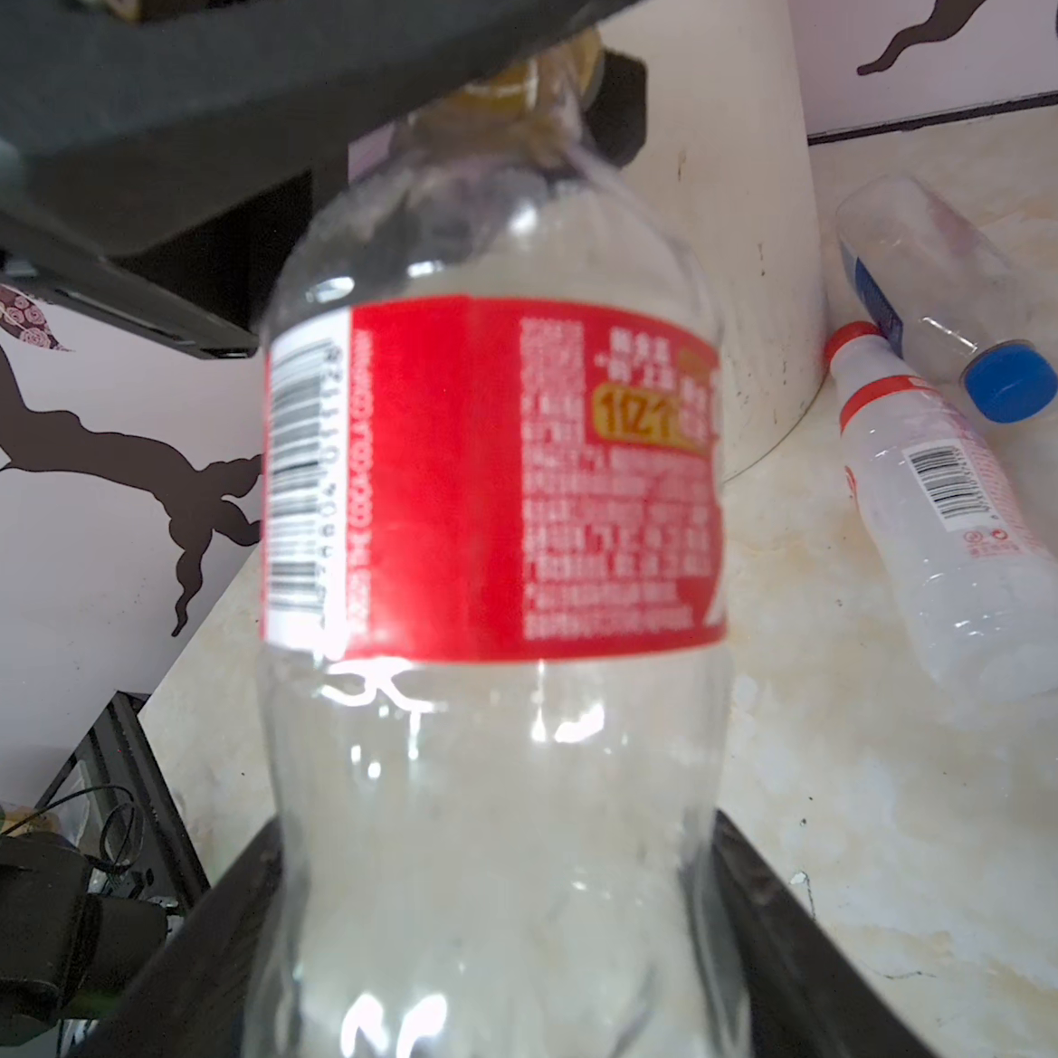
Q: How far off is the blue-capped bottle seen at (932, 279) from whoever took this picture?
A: Around 31.1 centimetres.
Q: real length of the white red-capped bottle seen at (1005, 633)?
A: close to 19.3 centimetres
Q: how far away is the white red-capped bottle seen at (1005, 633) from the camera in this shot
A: Roughly 21.5 centimetres.
